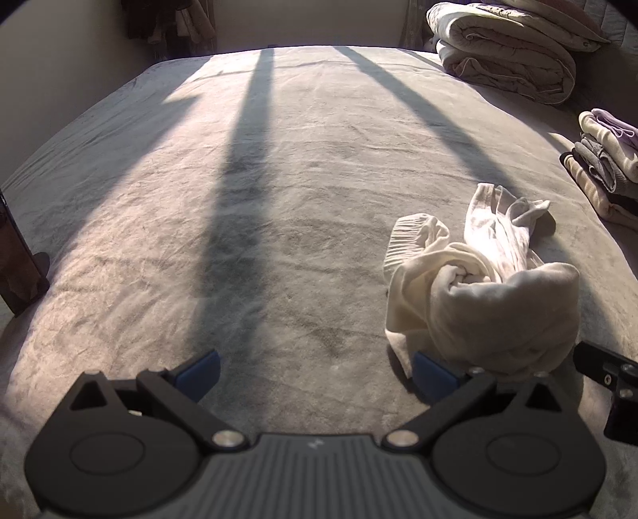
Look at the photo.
depth at the spot at pixel [132, 191] ... 14.2 inches.
deeper object, the spot at pixel [251, 277] vs the spot at pixel [145, 180] ... The spot at pixel [145, 180].
the spot at pixel [290, 303] z distance from camera ... 9.2 inches.
true distance the spot at pixel [328, 237] to the spot at pixel [178, 65] ... 56.9 inches.
camera-to-spot at pixel [178, 65] distance ... 41.6 inches.
